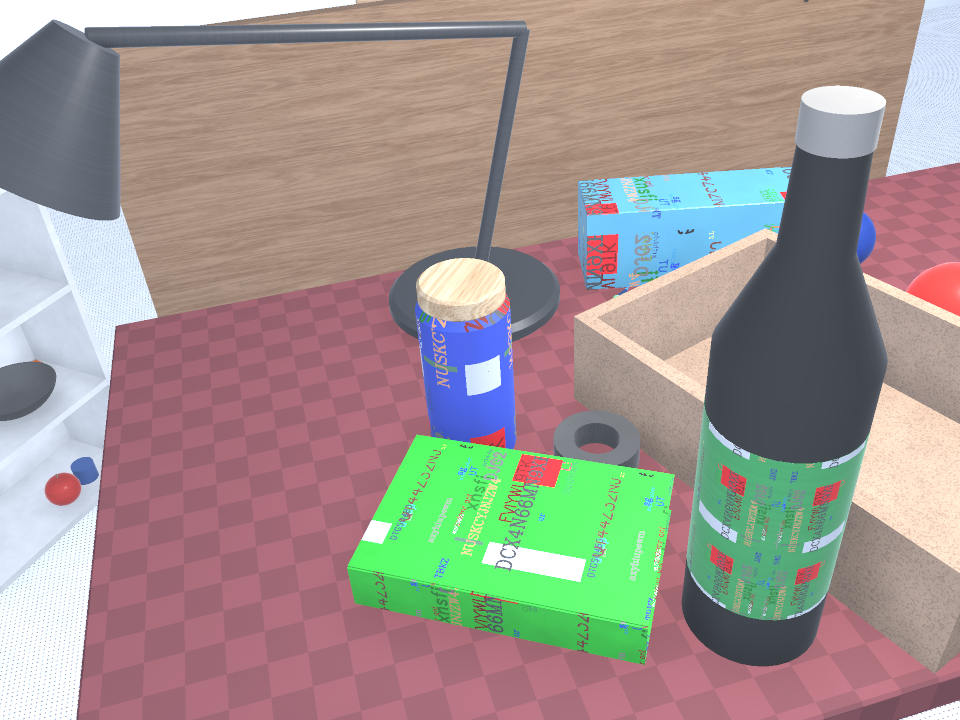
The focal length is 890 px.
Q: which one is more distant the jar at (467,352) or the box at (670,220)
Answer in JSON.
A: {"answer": "box"}
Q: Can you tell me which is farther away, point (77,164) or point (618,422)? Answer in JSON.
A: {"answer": "point (618,422)"}
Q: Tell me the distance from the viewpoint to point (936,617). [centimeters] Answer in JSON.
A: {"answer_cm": 45.5}
